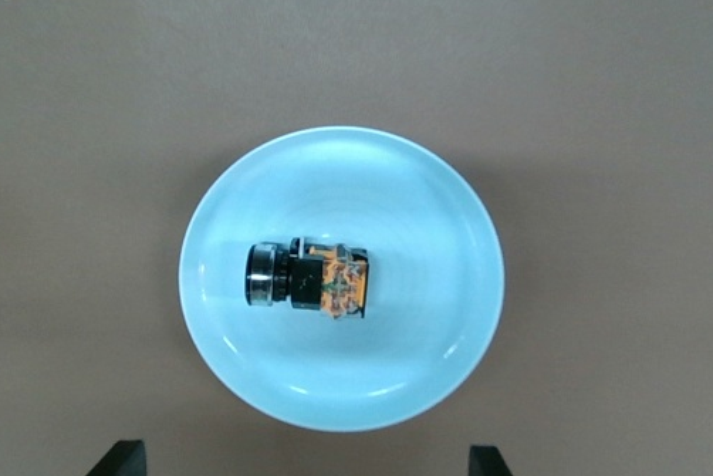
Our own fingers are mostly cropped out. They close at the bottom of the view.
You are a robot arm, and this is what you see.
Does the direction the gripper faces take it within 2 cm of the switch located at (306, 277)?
no
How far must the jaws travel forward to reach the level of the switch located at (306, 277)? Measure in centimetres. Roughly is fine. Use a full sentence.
Projected onto the approach axis, the distance from the fingertips to the switch located at (306, 277) comes to 14 cm.
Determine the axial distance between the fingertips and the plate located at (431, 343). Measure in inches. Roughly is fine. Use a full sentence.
The gripper's remaining advance to be level with the plate located at (431, 343) is 7 in.
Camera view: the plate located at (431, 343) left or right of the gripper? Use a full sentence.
Compared with the jaws, the plate located at (431, 343) is off to the right.
